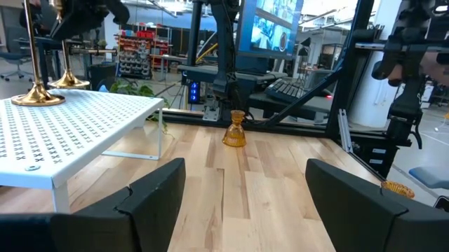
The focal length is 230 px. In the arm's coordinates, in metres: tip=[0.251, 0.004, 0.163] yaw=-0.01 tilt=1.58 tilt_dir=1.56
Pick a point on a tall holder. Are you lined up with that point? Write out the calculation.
Tall holder: at (38, 98)
Spot straight below the gripper: below the image
Offset right in the image ≈ -0.331 m
Offset up in the image ≈ 0.285 m
Image right, in the arm's axes = (cos(yaw), sin(yaw)) = (cos(-0.01), sin(-0.01)) = (1.000, -0.010)
Image up, in the arm's axes = (-sin(yaw), cos(yaw)) = (0.010, 1.000)
Move = offset right × image right + offset up × image up = -0.331 × (1.000, -0.010) + 0.285 × (0.010, 1.000) = (-0.328, 0.288) m
Goal = tip + move = (0.251, 0.004) + (-0.328, 0.288) = (-0.077, 0.292) m
Length of the move = √((-0.328)² + 0.288²) = 0.436 m
Lined up (within 0.02 m)? 0.436 ≥ 0.02, so no
